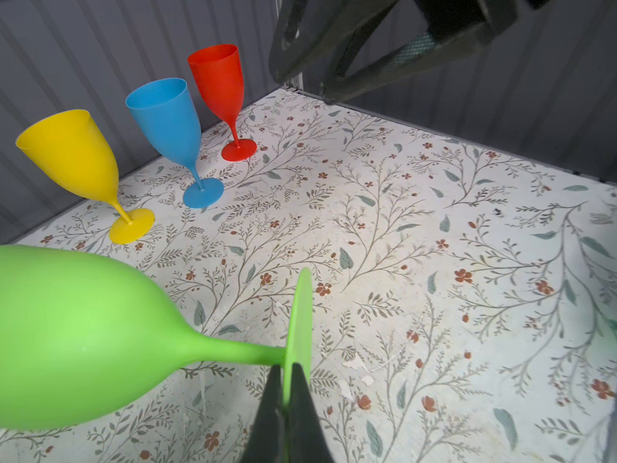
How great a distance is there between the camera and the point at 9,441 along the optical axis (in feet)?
0.759

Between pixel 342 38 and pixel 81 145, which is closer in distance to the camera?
pixel 342 38

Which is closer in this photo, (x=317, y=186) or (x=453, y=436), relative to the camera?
(x=453, y=436)

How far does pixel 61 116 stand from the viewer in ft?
1.023

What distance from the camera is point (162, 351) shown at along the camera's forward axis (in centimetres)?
11.0

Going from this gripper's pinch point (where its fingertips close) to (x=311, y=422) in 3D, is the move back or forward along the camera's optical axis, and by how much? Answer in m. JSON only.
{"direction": "back", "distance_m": 0.026}

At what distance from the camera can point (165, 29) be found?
480 millimetres

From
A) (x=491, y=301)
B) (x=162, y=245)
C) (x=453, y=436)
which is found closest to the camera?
(x=453, y=436)

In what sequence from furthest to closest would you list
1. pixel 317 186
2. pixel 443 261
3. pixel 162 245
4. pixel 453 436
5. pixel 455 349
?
pixel 317 186, pixel 162 245, pixel 443 261, pixel 455 349, pixel 453 436

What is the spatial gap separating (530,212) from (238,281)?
40.0cm

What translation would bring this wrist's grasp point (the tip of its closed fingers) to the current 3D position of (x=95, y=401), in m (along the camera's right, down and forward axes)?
(-0.079, 0.015, 0.006)

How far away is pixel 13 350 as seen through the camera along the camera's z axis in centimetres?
9.0

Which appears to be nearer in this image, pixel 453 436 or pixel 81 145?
pixel 453 436

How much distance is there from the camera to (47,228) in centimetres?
41.8

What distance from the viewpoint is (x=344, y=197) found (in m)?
0.421

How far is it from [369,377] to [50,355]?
247 millimetres

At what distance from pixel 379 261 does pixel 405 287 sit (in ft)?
0.139

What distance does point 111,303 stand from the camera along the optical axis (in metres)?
0.107

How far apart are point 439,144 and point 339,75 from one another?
1.314ft

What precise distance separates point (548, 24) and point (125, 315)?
1.966ft

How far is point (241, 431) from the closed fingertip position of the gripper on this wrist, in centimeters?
19.4

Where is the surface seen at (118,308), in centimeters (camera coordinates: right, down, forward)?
(-8.4, 3.2, 10.7)

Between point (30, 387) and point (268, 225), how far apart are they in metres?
0.313

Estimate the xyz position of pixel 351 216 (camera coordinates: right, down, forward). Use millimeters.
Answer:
(62, -21, 393)

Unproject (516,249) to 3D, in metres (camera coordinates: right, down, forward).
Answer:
(0.253, 0.020, 0.343)

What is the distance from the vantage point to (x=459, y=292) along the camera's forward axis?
31.1cm

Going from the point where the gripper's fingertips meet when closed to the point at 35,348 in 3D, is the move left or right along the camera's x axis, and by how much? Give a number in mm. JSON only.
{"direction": "left", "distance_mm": 96}
